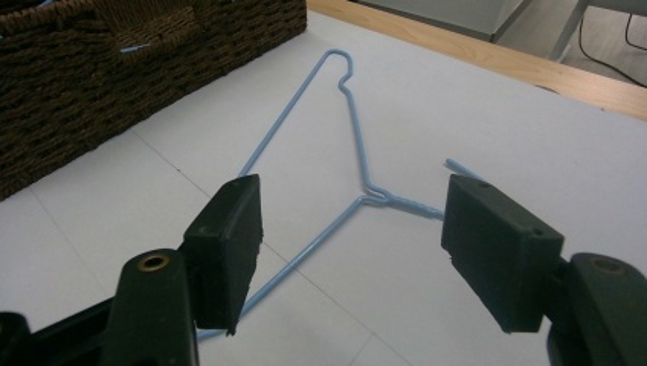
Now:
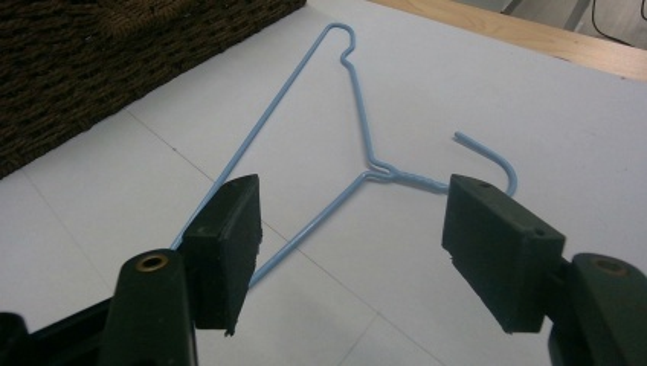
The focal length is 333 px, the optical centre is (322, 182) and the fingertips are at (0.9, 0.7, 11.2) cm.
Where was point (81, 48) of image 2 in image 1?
[93, 72]
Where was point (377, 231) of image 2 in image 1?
[373, 253]
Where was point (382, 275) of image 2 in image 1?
[378, 296]
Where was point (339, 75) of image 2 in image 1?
[337, 101]
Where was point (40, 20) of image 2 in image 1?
[56, 48]
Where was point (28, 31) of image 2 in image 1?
[44, 58]
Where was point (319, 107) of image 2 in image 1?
[318, 132]
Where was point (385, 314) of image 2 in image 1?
[380, 335]
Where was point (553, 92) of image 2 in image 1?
[538, 121]
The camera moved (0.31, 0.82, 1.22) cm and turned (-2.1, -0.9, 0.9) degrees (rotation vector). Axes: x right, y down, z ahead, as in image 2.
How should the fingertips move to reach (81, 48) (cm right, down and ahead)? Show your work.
Same point in image 1: (93, 72)
Lens distortion: small, but the parallax is too slight for a reliable depth
Depth ~ 25.8 cm
Right of the camera ~ -18.9 cm
Down from the camera ~ -10.5 cm
From the fingertips = (right, down, depth) - fingertips = (-18.9, -10.5, 25.8) - (0.9, 0.7, 11.2) = (-19.8, -11.2, 14.6) cm
If I closed now, would that point be between the fingertips? no
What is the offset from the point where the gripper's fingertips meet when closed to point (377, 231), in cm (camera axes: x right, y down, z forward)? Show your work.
Same point in image 1: (373, 253)
Lens distortion: small
With the camera's turn undone = (373, 253) rotated by (2.1, 0.9, -0.9) degrees = (379, 240)
Parallax in y = 240 - 231 = 9 px, too small to triangulate
Depth ~ 21.1 cm
Right of the camera = (x - centre x) * depth / focal length = (377 - 322) * 21.1 / 333 = 3.5 cm
Down from the camera = (y - centre y) * depth / focal length = (231 - 182) * 21.1 / 333 = 3.1 cm
From the fingertips = (right, down, depth) - fingertips = (3.5, 3.1, 21.1) - (0.9, 0.7, 11.2) = (2.6, 2.4, 9.9) cm
If I closed now, would that point be between the fingertips? no
